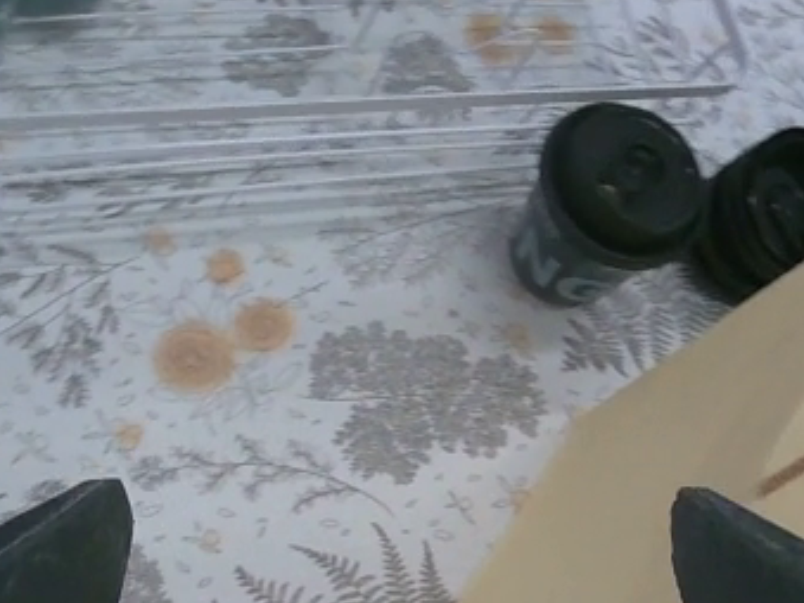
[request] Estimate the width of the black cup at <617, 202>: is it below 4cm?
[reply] nope
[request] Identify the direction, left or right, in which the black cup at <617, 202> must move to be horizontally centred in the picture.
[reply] left
